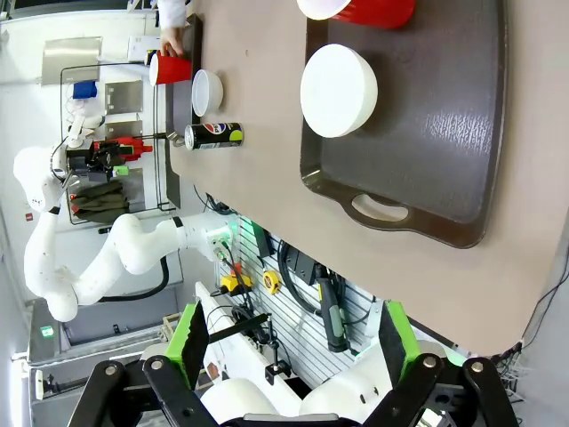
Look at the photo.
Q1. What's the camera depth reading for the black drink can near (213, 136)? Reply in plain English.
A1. Somewhere near 0.622 m.

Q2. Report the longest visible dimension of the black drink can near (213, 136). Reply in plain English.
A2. Roughly 0.123 m.

